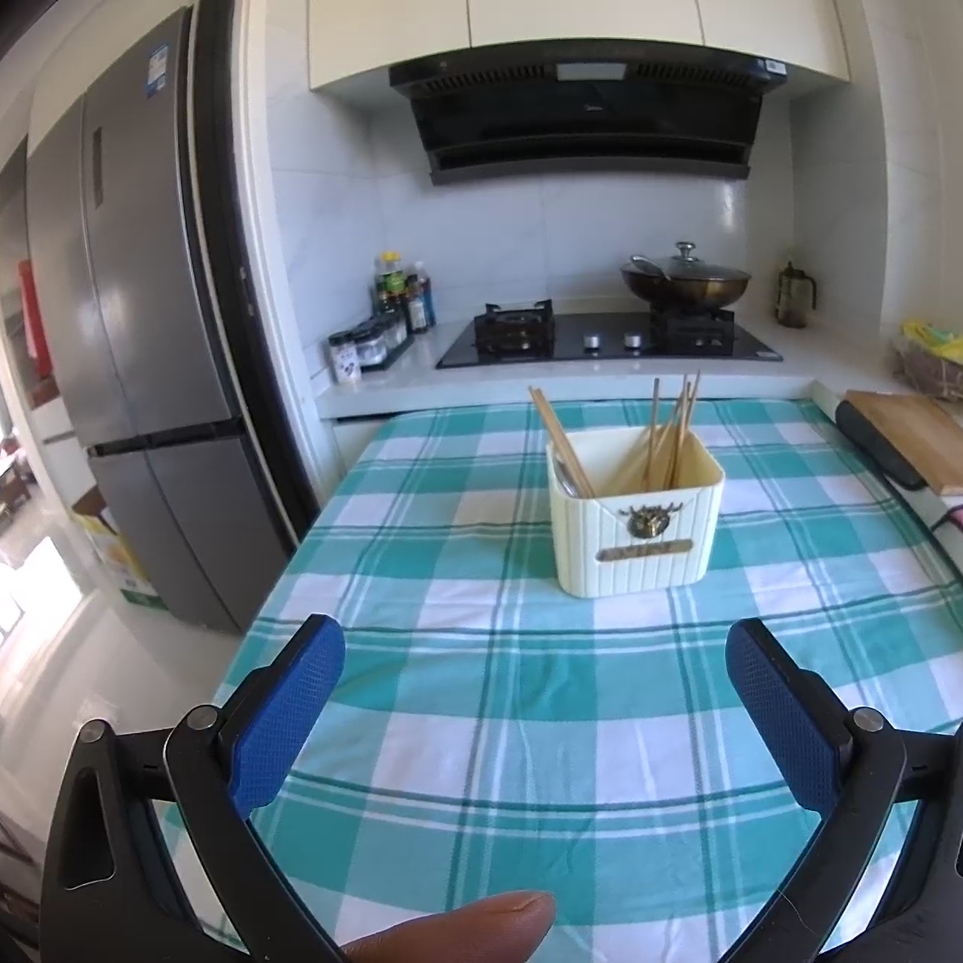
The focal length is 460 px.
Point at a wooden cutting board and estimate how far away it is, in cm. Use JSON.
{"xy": [921, 415], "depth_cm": 57.1}
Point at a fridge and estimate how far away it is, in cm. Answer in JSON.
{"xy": [164, 372], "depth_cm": 77.5}
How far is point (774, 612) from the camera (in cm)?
40.4
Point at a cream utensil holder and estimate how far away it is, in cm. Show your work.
Pixel: (624, 539)
Edge pixels: (551, 517), (719, 503)
Span in the image = √((719 - 551)² + (517 - 503)²) = 169 px
Physical span ≈ 15.5 cm
Distance = focal length × physical span / span in the image = 460 × 15.5 / 169 = 42.2 cm
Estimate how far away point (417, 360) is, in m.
0.99
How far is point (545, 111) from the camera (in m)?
0.83
